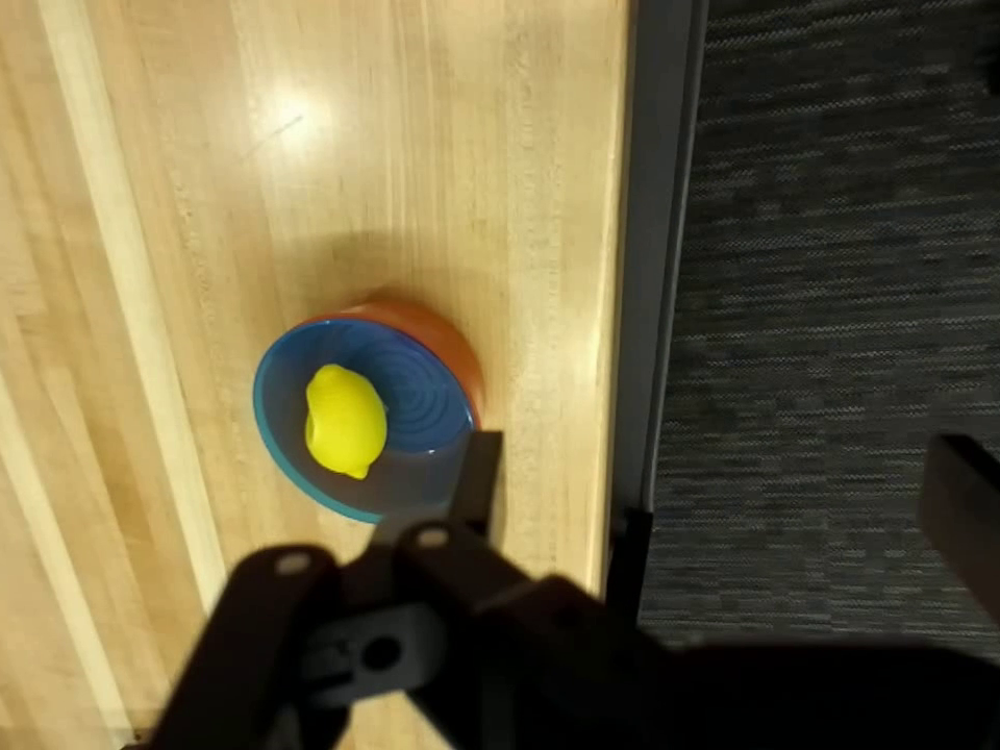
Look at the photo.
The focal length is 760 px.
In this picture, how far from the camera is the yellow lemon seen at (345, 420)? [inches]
It's about 14.9 in away.
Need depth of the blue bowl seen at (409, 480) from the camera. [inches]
15.8 in or so.
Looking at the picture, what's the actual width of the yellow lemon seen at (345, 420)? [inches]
Best guess: 1.5 in.
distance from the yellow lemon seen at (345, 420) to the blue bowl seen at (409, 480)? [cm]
Estimated: 4.9 cm.
